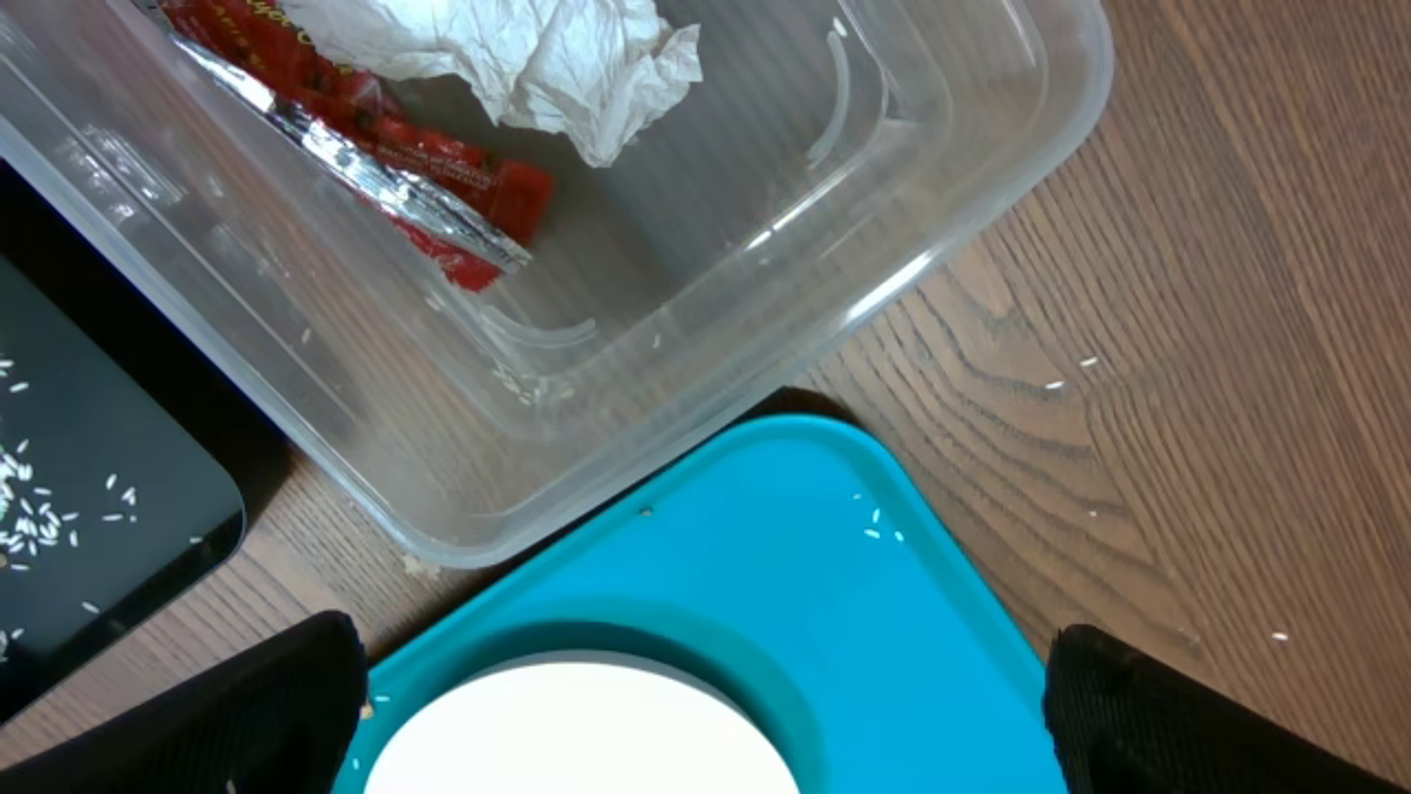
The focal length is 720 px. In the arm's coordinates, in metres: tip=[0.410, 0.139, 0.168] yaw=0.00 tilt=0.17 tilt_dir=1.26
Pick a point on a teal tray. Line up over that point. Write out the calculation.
Teal tray: pixel (772, 572)
Where the gripper would land: (683, 353)
Error right in the image ≈ 0.036 m
Error up in the image ≈ -0.091 m
Image right, in the arm's axes = (cos(yaw), sin(yaw)) = (cos(0.00), sin(0.00)) = (1.000, 0.000)
Image up, in the arm's axes = (-sin(yaw), cos(yaw)) = (0.000, 1.000)
Move = error right · image right + error up · image up = 0.036 · (1.000, 0.000) + (-0.091) · (0.000, 1.000) = (0.036, -0.091) m
New position = tip + move = (0.410, 0.139) + (0.036, -0.091) = (0.446, 0.048) m
Length of the move = √(0.036² + (-0.091)²) = 0.098 m
Already lined up (within 0.02 m)? 0.098 ≥ 0.02, so no
